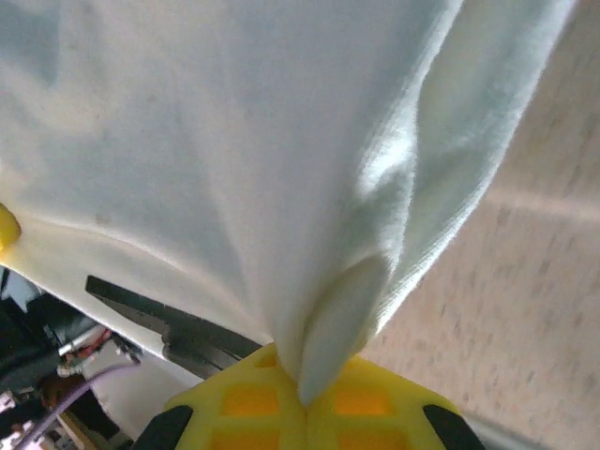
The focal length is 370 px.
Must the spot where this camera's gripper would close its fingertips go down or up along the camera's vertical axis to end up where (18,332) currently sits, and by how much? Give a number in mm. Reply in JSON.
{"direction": "down", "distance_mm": 61}

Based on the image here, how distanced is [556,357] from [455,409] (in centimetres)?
10.7

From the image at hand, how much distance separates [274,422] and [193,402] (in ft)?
0.051

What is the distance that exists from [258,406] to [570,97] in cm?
11.4

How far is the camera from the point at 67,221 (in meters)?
0.155

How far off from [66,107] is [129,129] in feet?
0.102

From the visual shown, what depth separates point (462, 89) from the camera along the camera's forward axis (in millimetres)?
90

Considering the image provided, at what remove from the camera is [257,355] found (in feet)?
0.273

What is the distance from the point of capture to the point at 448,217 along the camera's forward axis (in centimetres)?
9.0

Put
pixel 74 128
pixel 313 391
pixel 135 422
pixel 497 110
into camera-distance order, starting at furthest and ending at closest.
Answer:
1. pixel 135 422
2. pixel 74 128
3. pixel 497 110
4. pixel 313 391

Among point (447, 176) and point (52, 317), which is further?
point (52, 317)

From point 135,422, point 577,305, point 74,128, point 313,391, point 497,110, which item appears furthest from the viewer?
point 135,422

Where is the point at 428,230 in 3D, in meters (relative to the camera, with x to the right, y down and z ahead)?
(0.031, 0.000, 0.090)

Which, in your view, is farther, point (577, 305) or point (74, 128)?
point (74, 128)

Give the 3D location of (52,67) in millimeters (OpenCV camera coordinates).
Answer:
(-99, -64, 144)

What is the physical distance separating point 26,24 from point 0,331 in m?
0.300

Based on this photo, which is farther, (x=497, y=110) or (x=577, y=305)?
(x=577, y=305)

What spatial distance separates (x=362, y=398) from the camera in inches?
2.75

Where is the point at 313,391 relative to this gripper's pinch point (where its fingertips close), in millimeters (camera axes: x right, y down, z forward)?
(1, -5, -27)

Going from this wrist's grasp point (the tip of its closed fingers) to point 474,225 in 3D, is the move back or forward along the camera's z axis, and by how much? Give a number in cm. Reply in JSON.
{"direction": "forward", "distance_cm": 4.1}

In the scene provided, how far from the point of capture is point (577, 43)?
0.095 m

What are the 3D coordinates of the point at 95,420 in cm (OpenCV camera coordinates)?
(-102.0, 94.8, 179.5)

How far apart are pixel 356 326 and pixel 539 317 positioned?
97 millimetres

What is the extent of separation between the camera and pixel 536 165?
11.4 cm

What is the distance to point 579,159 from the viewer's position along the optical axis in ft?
0.349

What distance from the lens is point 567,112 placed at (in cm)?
10.3

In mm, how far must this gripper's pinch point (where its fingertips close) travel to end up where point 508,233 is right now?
86
